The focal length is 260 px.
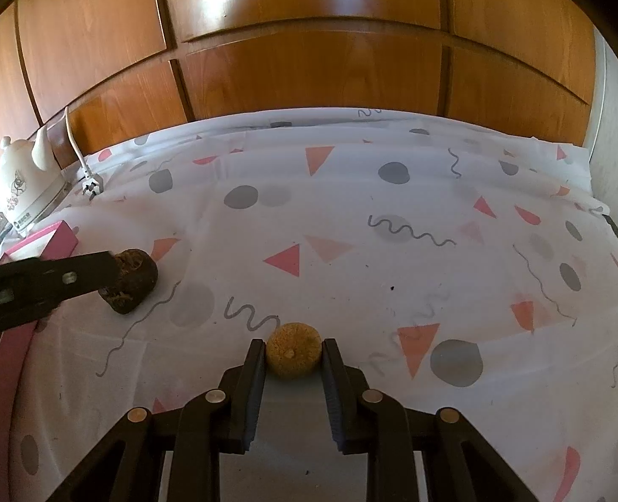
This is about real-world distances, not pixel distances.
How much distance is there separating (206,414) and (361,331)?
8.9 cm

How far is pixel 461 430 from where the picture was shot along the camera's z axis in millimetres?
53

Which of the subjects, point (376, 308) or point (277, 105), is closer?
point (376, 308)

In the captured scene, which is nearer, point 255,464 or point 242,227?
point 255,464

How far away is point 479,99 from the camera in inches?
11.28

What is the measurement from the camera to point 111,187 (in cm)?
28.1

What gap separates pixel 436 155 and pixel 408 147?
0.028 metres

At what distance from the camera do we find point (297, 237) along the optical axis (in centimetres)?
18.2

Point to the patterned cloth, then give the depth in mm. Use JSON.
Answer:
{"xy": [340, 218], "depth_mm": 194}

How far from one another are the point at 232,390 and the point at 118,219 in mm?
224

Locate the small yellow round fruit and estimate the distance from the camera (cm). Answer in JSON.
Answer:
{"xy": [293, 356], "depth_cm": 10.2}

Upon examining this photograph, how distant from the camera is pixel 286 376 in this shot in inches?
4.05

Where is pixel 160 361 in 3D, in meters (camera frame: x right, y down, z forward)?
(-0.080, 0.059, 0.116)

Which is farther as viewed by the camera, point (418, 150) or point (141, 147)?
point (141, 147)

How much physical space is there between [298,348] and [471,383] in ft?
0.298

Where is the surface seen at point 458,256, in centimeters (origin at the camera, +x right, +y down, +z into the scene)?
(10.5, 0.2, 16.1)

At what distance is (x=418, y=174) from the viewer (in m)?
0.223

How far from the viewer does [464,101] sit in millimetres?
295

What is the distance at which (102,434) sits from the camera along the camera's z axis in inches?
3.11
